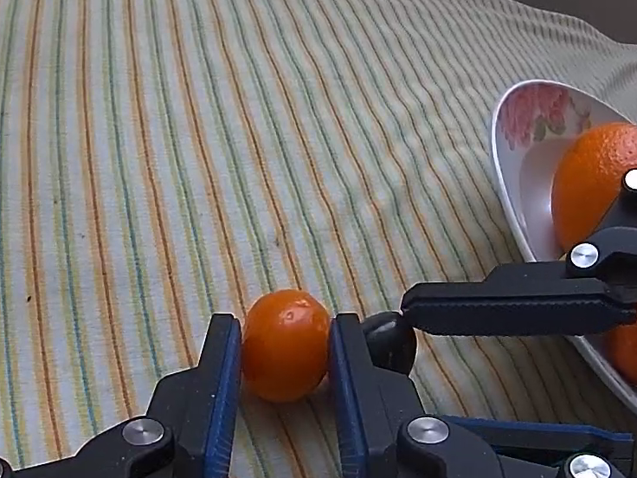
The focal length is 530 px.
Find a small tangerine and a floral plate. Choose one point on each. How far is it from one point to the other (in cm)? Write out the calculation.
Small tangerine: pixel (285, 343), depth: about 12.2 cm
Floral plate: pixel (521, 172), depth: about 20.0 cm
Offset in the image plane: about 10.4 cm
Depth offset = 20.0 - 12.2 = 7.8 cm
Distance = sqrt(offset in the image plane^2 + depth offset^2) = sqrt(10.4^2 + 7.8^2) = 13.0 cm
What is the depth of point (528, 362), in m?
0.16
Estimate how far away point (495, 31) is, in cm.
31.7
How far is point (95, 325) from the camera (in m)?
0.13
